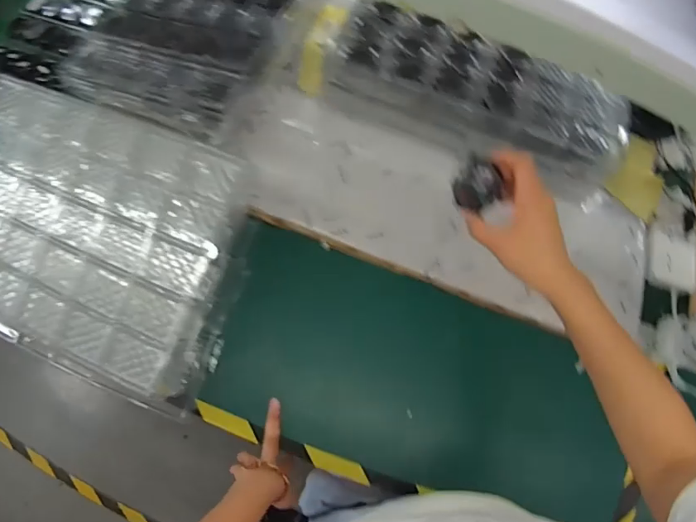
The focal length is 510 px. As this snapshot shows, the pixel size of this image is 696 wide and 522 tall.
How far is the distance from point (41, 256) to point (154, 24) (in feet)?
1.27

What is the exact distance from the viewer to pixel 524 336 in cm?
66.1

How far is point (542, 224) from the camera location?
420 mm

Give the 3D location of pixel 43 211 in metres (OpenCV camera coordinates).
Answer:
(-0.391, -0.062, 0.569)

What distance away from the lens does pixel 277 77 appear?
0.80m

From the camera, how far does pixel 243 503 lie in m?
0.46

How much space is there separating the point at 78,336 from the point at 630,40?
0.62 metres

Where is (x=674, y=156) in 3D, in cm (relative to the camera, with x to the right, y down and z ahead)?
(62.1, -19.5, 80.8)

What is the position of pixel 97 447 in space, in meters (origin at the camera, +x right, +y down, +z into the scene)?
(-0.763, 0.575, 1.351)

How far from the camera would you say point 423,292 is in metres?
0.68

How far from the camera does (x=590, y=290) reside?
16.25 inches

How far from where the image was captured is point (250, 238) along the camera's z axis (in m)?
0.69

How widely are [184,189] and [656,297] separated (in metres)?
0.72

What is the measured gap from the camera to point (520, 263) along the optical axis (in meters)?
0.42

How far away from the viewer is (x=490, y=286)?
669 millimetres

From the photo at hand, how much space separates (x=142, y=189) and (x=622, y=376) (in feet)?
1.80
